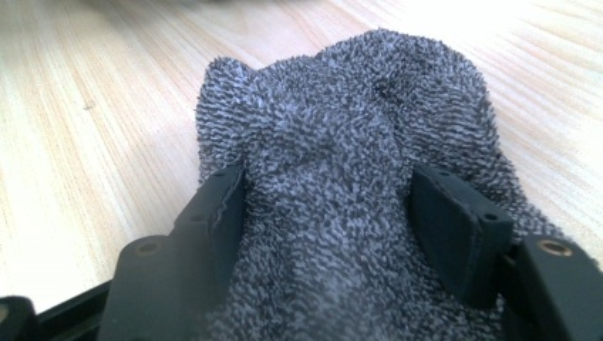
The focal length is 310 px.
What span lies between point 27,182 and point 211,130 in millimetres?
93

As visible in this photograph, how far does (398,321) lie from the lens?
0.079 metres

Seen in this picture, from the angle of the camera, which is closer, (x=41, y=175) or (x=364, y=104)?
(x=364, y=104)

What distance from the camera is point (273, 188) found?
3.62 inches

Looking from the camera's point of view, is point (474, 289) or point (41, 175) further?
point (41, 175)

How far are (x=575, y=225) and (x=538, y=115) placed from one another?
0.161 feet

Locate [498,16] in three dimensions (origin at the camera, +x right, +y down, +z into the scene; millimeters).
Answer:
(106, -83, 165)

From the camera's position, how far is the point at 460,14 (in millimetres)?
168

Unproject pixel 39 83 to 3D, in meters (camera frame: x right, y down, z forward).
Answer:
(-0.138, -0.046, 0.162)

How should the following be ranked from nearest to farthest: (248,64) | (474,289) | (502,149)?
(474,289), (502,149), (248,64)

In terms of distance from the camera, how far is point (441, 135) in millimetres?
96

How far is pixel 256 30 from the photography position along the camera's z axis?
172mm

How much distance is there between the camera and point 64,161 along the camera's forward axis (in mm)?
134

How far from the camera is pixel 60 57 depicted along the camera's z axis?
0.172 m

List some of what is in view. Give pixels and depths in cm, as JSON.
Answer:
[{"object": "bunched grey terry cloth", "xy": [356, 134], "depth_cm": 9.6}]

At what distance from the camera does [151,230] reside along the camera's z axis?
11.4 centimetres

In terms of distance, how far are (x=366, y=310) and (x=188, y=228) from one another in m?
0.049

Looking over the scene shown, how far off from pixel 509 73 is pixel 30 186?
0.716ft
